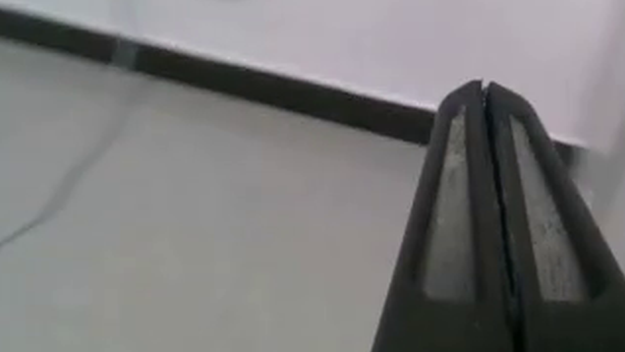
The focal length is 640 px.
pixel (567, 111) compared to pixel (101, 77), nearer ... pixel (567, 111)
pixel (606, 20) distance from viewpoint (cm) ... 79.4
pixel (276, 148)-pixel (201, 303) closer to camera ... pixel (201, 303)
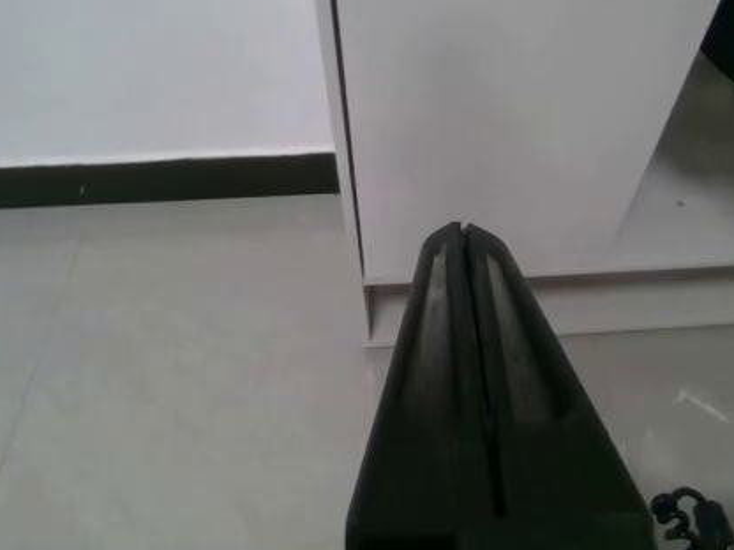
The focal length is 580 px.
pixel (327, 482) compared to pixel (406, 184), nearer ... pixel (406, 184)
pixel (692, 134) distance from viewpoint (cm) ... 71.3
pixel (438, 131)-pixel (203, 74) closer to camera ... pixel (438, 131)
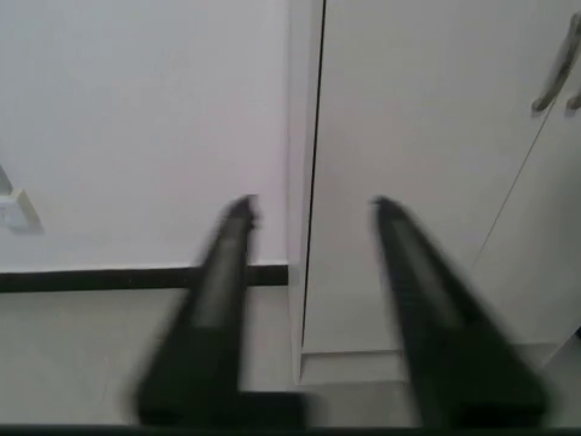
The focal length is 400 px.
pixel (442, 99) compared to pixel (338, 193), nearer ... pixel (442, 99)
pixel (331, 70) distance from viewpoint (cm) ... 40.6
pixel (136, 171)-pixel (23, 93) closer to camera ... pixel (23, 93)
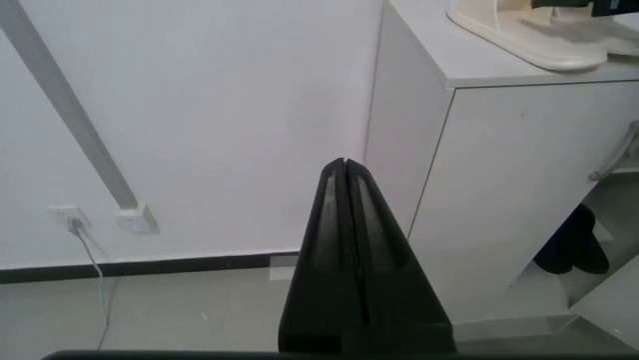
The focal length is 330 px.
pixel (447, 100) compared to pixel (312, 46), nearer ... pixel (447, 100)
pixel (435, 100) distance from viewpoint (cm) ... 37.6
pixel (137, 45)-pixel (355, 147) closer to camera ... pixel (137, 45)
